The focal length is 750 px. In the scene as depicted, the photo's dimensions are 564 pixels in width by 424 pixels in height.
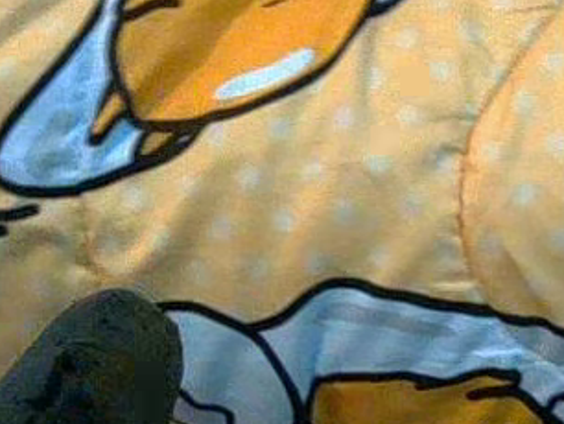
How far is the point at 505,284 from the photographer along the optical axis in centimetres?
32.2

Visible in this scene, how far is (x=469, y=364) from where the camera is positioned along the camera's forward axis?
343 mm

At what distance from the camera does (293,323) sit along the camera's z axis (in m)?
0.351

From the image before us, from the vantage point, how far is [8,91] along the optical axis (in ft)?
1.195

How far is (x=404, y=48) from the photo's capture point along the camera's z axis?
0.348m

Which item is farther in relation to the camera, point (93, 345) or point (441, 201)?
point (441, 201)

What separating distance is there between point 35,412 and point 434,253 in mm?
271

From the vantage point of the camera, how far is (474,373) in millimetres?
344

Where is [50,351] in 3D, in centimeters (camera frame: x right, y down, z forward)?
(-2.4, 1.5, 8.2)

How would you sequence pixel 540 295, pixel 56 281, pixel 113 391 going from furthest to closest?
1. pixel 56 281
2. pixel 540 295
3. pixel 113 391

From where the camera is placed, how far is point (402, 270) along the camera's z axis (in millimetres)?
333

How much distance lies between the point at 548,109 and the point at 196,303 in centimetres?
18.4

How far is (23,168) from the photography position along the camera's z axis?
14.39 inches

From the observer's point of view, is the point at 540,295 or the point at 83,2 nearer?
the point at 540,295

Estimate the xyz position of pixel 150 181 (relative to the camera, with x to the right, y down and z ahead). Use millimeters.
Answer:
(-60, -13, 357)

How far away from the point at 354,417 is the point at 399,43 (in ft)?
0.613

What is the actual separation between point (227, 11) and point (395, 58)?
94 mm

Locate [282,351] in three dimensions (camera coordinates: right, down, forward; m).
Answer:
(0.001, 0.068, 0.358)

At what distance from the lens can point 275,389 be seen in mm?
372

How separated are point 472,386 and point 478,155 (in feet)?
0.366

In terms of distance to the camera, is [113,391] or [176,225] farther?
[176,225]

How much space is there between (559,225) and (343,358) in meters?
0.119

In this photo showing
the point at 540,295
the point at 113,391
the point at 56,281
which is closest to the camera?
the point at 113,391
